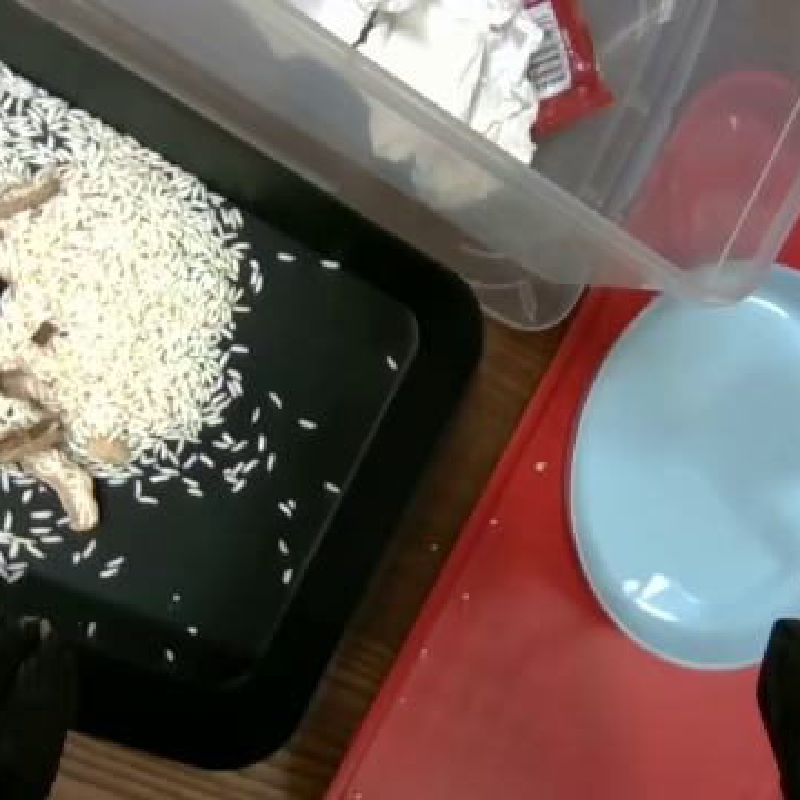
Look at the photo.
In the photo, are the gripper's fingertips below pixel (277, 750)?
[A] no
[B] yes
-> A
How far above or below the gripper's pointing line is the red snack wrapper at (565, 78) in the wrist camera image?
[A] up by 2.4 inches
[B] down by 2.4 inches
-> A
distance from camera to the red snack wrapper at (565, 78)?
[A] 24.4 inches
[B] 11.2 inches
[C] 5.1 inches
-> B
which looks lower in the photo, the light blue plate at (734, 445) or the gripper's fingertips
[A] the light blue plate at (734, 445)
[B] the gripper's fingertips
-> B
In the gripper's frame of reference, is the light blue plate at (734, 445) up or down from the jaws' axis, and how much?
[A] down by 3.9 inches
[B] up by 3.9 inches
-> A
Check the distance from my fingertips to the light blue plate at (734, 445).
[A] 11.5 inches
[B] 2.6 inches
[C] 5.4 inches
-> A
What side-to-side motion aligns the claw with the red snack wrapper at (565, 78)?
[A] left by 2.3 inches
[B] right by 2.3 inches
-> B
